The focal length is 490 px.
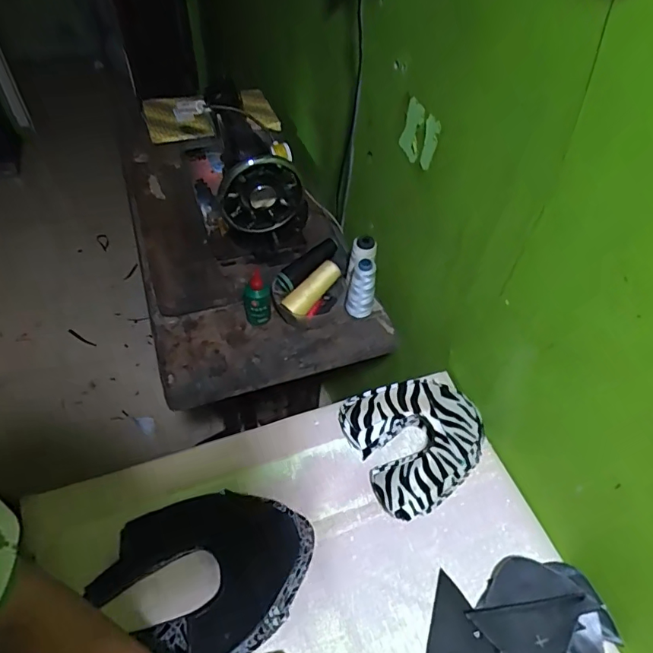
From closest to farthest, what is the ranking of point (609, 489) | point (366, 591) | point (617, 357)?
point (617, 357) → point (609, 489) → point (366, 591)

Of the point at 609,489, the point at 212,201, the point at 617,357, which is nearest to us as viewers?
the point at 617,357

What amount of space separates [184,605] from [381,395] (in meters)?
0.35

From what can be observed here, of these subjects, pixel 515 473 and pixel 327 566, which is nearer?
pixel 327 566

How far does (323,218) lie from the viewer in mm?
1009

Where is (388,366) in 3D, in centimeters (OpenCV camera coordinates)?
(13.9, 8.9, 110.7)

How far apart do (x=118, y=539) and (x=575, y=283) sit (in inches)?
23.77

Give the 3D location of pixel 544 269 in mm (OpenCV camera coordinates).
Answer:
(242, -64, 541)

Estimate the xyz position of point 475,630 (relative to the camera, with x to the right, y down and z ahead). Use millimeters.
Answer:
(168, 344, 557)

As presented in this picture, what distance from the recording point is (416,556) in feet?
2.01

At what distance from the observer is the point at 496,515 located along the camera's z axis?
64.7 centimetres

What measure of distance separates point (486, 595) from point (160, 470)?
43.2cm

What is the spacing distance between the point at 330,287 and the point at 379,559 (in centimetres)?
43.2

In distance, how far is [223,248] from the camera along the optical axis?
0.93 metres

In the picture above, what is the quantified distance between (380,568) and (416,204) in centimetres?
59.3

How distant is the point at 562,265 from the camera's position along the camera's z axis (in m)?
0.52

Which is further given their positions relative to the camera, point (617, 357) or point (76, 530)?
point (76, 530)

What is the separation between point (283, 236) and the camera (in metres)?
0.88

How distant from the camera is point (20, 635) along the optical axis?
12.91 inches

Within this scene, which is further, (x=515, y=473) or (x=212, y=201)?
(x=212, y=201)

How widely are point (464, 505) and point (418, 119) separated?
55.2cm

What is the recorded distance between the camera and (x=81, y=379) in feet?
6.33

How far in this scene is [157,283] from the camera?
0.85 m
